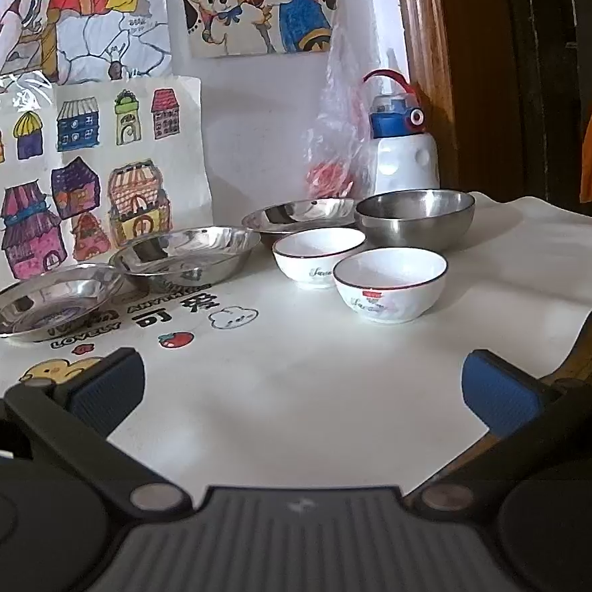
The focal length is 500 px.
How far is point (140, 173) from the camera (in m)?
0.609
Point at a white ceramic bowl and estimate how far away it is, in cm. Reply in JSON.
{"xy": [396, 270], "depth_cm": 40.8}
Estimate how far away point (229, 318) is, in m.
0.411
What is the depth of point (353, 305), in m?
0.364
